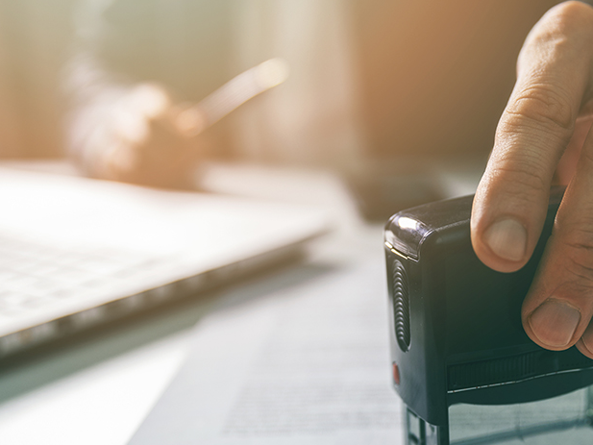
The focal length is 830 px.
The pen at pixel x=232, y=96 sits 49 centimeters from the camera.
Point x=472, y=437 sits 20 centimeters from the camera.
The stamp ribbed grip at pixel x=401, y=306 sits 18 centimeters from the camera.
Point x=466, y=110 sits 64 centimeters from the camera.
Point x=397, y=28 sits 63 centimeters from the camera.
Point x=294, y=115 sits 64 centimeters from the camera.
